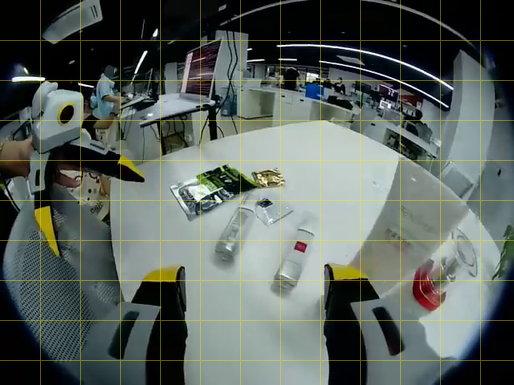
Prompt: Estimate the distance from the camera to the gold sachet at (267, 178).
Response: around 38.3 cm

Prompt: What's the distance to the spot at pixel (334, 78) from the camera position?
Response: around 442.7 cm

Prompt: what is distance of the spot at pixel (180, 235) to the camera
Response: around 25.1 cm

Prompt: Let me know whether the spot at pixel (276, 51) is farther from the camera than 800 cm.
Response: no

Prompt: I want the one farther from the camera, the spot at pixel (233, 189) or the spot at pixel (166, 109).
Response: the spot at pixel (166, 109)

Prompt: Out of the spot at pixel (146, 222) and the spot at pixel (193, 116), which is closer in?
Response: the spot at pixel (146, 222)

